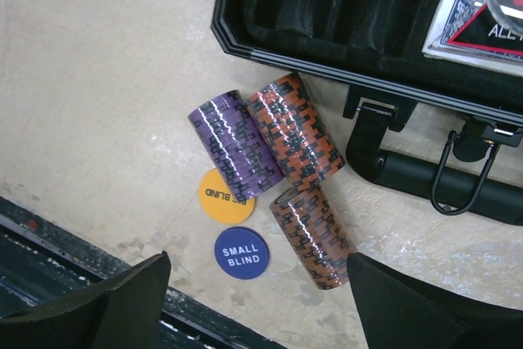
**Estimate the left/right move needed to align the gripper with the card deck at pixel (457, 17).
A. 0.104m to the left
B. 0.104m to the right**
B

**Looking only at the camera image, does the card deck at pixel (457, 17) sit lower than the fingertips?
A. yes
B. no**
B

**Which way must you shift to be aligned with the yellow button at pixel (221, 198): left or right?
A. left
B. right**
A

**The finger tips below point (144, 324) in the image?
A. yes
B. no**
B

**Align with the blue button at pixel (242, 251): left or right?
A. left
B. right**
A

